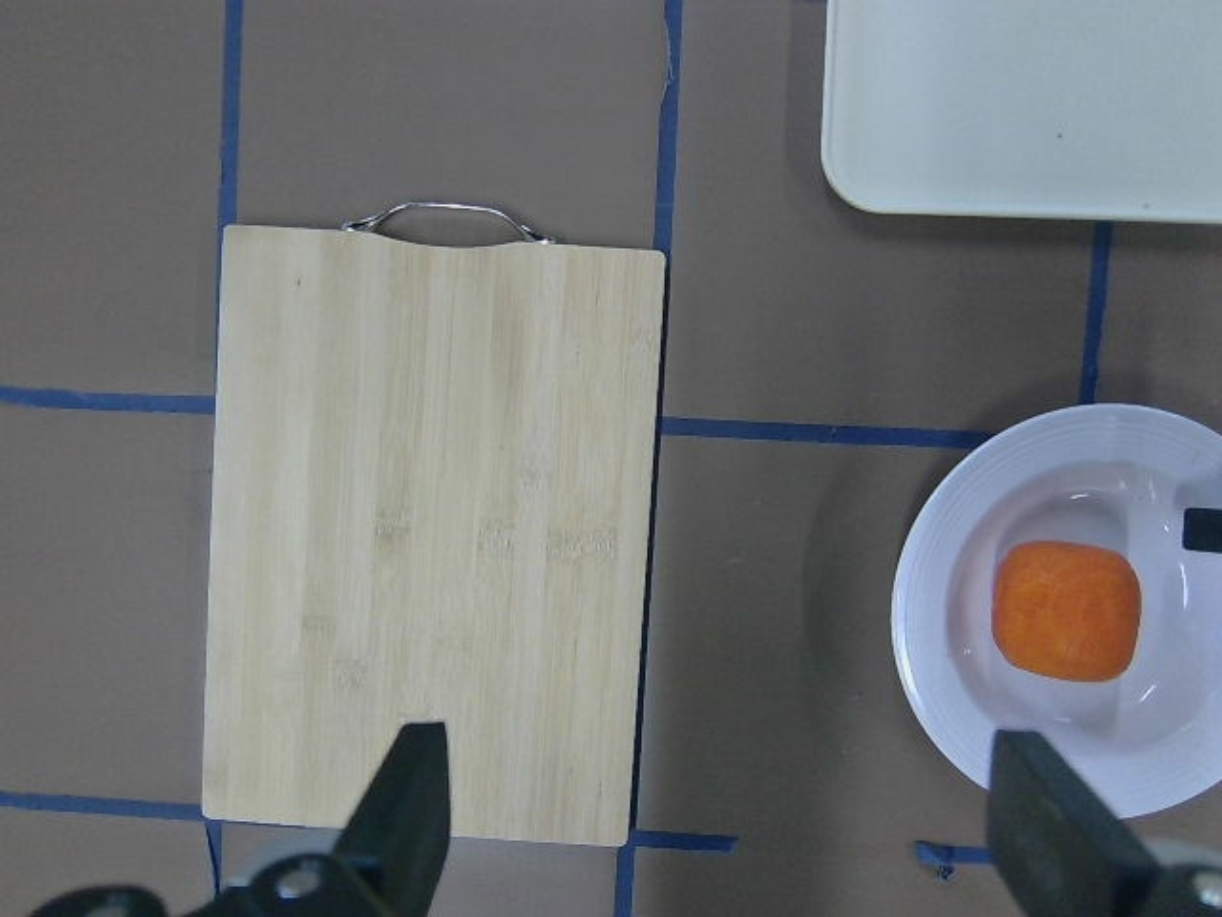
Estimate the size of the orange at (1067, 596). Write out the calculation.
True size ≈ 6.7 cm
Endpoints: (1057, 676), (1074, 543)
Apparent size = √((1074 - 1057)² + (676 - 543)²) = 134 px
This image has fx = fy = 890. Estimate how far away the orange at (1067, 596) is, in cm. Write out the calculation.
Distance from the camera = focal length · true size / apparent size = 890 · 6.7 / 134 = 44.5 cm
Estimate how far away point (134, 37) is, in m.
0.487
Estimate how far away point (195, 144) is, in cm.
49.0
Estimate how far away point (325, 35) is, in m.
0.485
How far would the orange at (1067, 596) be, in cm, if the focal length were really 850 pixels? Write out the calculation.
Distance from the camera = focal length · true size / apparent size = 850 · 6.7 / 134 = 42.5 cm
